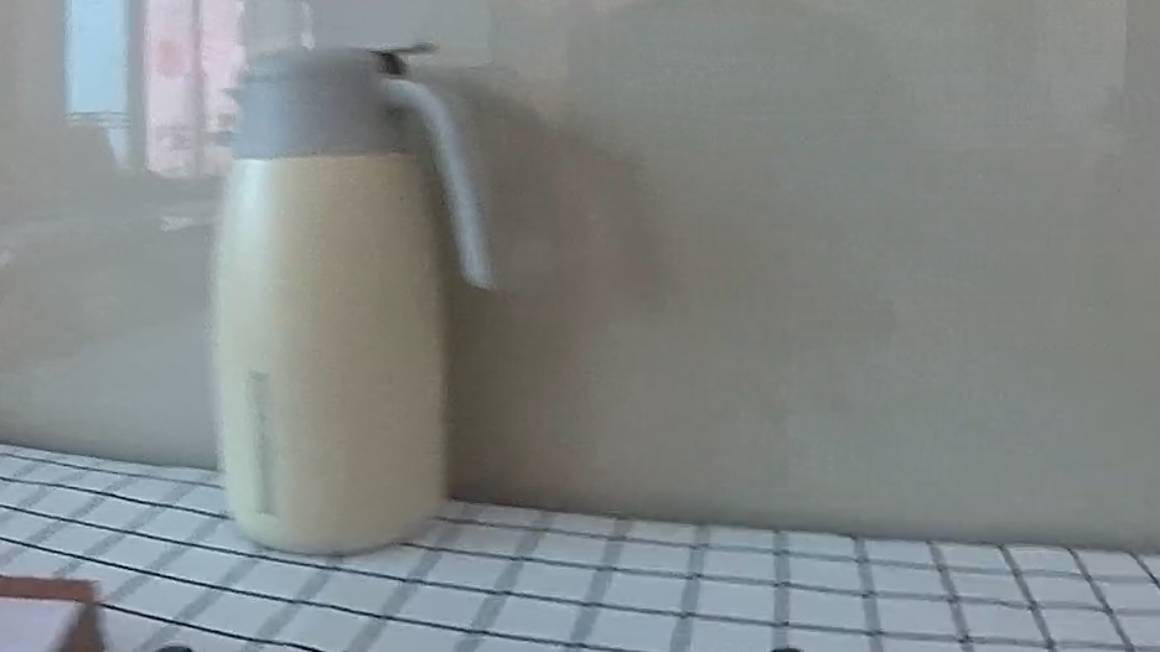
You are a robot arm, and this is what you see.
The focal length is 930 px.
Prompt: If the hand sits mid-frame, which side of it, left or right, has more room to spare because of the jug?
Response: right

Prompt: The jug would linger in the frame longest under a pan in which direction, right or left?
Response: left

